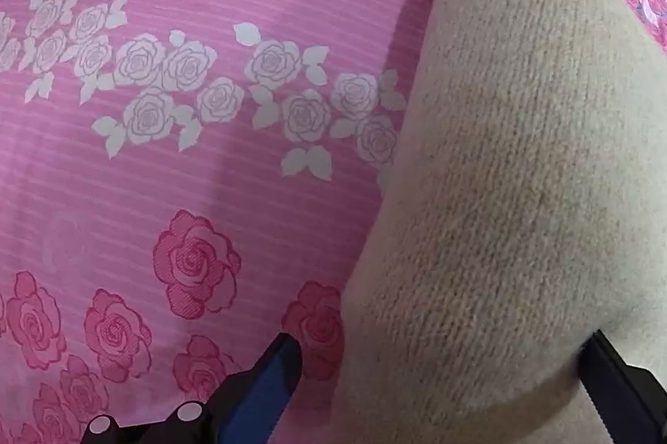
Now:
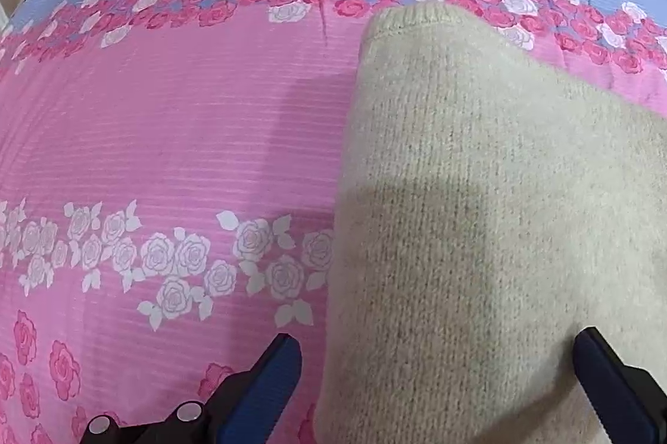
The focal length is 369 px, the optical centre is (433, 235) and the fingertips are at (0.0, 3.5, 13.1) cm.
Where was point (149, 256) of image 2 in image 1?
[127, 61]
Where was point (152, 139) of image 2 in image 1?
out of view
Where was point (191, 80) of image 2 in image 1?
out of view
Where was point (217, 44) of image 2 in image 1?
out of view
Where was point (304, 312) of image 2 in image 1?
[321, 163]
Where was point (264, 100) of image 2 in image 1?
out of view
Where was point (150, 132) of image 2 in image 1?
out of view
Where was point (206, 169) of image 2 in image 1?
out of view
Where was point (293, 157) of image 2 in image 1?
out of view
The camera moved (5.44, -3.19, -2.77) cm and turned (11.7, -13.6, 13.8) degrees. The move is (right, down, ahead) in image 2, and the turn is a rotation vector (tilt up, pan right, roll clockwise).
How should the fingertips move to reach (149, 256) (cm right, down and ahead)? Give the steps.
Same point in image 1: (127, 61)
Lens distortion: too large to triangulate
Depth by eye ≈ 17.2 cm
Right of the camera ≈ -16.9 cm
Down from the camera ≈ 1.2 cm
Offset = (right, down, depth) − fingertips = (-16.9, 1.2, 17.2) − (0.0, 3.5, 13.1) = (-16.9, -2.3, 4.1) cm
Between the fingers? no
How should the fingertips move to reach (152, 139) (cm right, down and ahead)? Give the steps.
Same point in image 1: out of view, so can't triangulate
Depth by eye ≈ 19.4 cm
Right of the camera ≈ -19.4 cm
Down from the camera ≈ -6.7 cm
Offset = (right, down, depth) − fingertips = (-19.4, -6.7, 19.4) − (0.0, 3.5, 13.1) = (-19.4, -10.2, 6.3) cm
Between the fingers? no
